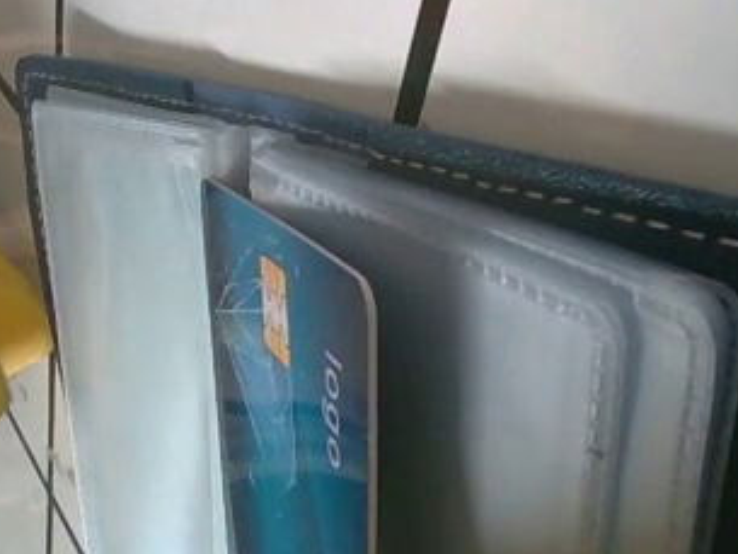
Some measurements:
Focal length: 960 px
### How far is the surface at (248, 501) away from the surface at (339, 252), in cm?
Roughly 3.8cm.

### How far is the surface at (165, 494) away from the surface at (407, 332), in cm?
Roughly 7.0cm.

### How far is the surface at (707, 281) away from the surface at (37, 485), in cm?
Roughly 23.0cm.

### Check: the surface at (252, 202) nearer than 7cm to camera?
No.

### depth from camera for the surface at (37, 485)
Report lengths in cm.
Roughly 25.9cm.

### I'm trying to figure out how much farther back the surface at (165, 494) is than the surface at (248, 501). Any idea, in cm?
Roughly 2.8cm.

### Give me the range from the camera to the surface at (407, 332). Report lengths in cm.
Roughly 9.2cm.

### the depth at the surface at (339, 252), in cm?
Roughly 9.9cm.

